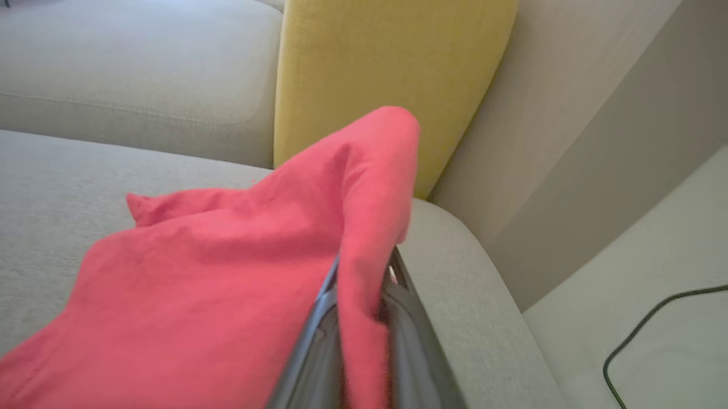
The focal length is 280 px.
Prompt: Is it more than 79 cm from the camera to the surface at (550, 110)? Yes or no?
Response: no

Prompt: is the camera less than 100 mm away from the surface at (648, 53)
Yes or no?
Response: no

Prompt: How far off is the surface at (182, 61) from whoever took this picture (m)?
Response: 0.508

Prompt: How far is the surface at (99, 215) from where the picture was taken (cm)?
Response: 21.3

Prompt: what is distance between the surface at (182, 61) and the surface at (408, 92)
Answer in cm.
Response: 43.2

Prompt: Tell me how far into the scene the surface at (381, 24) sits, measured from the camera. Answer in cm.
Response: 33.0

